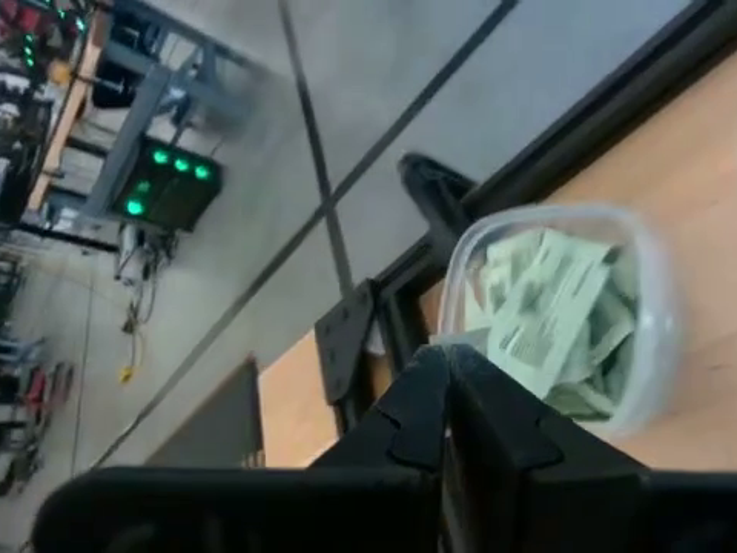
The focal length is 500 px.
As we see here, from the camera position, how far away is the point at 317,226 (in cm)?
199.0

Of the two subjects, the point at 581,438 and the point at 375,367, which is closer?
the point at 581,438

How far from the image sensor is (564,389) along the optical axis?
16.7 centimetres

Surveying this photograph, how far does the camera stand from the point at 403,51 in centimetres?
182.9

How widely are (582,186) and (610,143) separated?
0.075 ft

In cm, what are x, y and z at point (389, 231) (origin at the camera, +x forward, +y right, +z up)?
(163.6, 6.9, 14.8)

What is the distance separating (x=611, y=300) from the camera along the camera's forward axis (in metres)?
0.166

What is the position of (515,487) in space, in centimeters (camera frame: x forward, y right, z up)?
(6.2, 1.9, -2.7)

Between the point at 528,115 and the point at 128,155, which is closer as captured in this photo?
the point at 528,115

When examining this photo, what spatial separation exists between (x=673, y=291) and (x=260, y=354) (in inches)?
79.04

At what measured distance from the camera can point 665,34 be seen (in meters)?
0.206

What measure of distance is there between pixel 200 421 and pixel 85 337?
250.2cm

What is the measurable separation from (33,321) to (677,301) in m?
5.877

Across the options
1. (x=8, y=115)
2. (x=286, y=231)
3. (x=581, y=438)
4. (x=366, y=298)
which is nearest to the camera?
(x=581, y=438)

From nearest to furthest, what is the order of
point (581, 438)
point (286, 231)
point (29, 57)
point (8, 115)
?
point (581, 438) < point (286, 231) < point (29, 57) < point (8, 115)

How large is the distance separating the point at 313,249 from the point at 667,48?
1.796 m

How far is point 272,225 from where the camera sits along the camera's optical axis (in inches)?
90.42

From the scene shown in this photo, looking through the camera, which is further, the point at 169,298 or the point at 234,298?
the point at 169,298

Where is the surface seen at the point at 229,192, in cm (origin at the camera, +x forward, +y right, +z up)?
(279.0, -76.6, 46.2)

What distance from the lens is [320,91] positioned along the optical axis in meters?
2.251

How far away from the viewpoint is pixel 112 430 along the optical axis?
3347 mm

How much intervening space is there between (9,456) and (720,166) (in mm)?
6070

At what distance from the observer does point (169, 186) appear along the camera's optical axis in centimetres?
289.8
